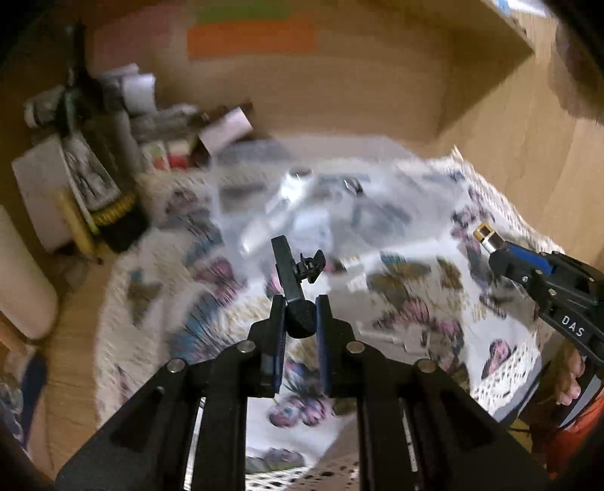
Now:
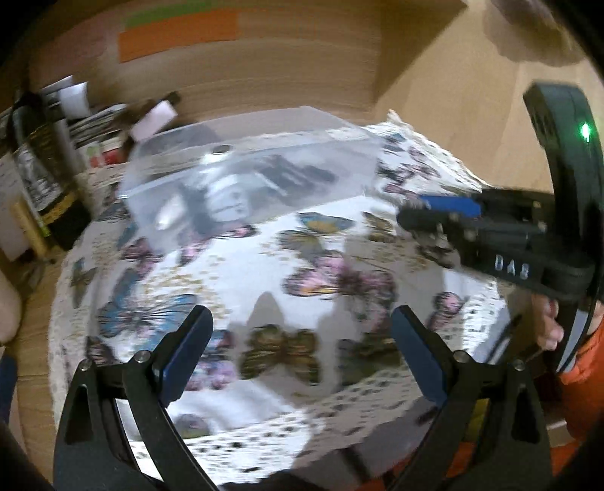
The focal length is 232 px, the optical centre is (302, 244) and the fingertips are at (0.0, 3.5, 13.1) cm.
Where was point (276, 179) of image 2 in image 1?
[357, 214]
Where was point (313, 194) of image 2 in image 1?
[391, 234]
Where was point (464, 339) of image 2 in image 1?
[509, 383]
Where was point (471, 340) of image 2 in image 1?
[514, 384]
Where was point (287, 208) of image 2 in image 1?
[368, 246]
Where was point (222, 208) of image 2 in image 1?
[305, 239]
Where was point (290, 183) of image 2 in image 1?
[370, 219]
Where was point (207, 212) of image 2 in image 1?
[290, 241]
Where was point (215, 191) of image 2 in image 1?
[298, 220]
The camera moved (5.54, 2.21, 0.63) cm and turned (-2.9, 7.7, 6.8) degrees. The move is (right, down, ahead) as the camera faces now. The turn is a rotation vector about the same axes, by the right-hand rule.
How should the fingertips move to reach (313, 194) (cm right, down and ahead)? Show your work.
In image 1: (391, 234)
Lens distortion: too large to triangulate
Depth by eye ≈ 24.0 cm
Right of the camera = (x - centre x) × depth / focal length = (313 - 302) × 24.0 / 232 = 1.1 cm
Down from the camera = (y - centre y) × depth / focal length = (194 - 244) × 24.0 / 232 = -5.2 cm
Offset = (right, down, depth) - fingertips = (1.1, -5.2, 24.0) - (0.0, 3.5, 13.1) = (1.1, -8.7, 10.9) cm
Between the fingers? no
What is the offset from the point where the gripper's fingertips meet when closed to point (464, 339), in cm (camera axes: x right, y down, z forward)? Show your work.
In image 1: (509, 383)
Lens distortion: too large to triangulate
Depth by eye ≈ 13.8 cm
Right of the camera ≈ 12.7 cm
Down from the camera ≈ 7.5 cm
Offset = (right, down, depth) - fingertips = (12.7, 7.5, 13.8) - (0.0, 3.5, 13.1) = (12.7, 4.0, 0.7) cm
Between the fingers? no
